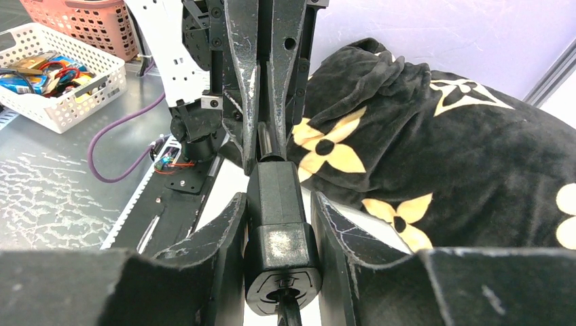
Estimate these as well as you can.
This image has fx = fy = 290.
(1) What depth does the camera see the point at column 231, row 26 at?
A: 17.2cm
B: 11.1cm
Solution: A
(2) Need the farther of the point at column 202, row 306 and the point at column 184, row 113 from the camera.
A: the point at column 202, row 306
B: the point at column 184, row 113
Solution: B
(3) Tell me how far into the scene the point at column 505, row 26 sits, measured from the camera.
A: 143.3cm
B: 95.3cm
C: 63.4cm
Solution: C
(4) Are the camera and the point at column 337, row 100 separated by more than 100cm?
A: Yes
B: No
Solution: B
(5) Tell me the distance between the camera and the point at column 444, row 177.
A: 29.4cm
B: 19.3cm
C: 44.9cm
D: 68.7cm
Solution: C
(6) distance from camera to the point at column 25, row 94?
A: 91.8cm
B: 61.3cm
C: 137.2cm
Solution: B
(7) How far is the point at column 184, row 113 away from the point at column 25, row 94?
A: 39.9cm
B: 25.6cm
C: 62.3cm
Solution: A
(8) how far between the point at column 444, row 177 and the point at column 231, row 26
A: 40.4cm
B: 20.9cm
Solution: A
